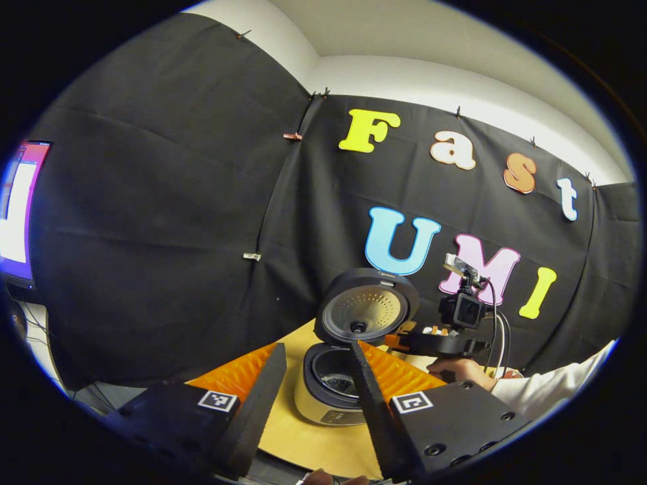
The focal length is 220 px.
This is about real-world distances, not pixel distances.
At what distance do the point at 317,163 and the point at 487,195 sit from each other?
0.889 meters

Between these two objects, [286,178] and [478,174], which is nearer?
[478,174]

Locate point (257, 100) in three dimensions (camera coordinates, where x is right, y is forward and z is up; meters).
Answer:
(-0.323, 0.809, 0.784)

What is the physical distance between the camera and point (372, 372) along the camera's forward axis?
0.311 ft

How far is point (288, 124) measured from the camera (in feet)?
3.462

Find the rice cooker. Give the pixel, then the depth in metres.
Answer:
(331, 397), 0.304 metres

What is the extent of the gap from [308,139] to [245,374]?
1288 mm

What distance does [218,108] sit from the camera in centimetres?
65.2

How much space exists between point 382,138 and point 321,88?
2.264 ft

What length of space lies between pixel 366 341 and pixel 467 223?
746 mm

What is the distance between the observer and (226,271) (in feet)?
3.064

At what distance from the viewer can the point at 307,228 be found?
3.590 ft

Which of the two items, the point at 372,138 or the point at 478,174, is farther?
the point at 372,138

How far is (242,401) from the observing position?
0.066 meters

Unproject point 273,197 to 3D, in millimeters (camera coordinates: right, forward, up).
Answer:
(-263, 1102, 267)

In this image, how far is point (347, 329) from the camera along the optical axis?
509 millimetres

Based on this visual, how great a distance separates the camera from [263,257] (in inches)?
43.33
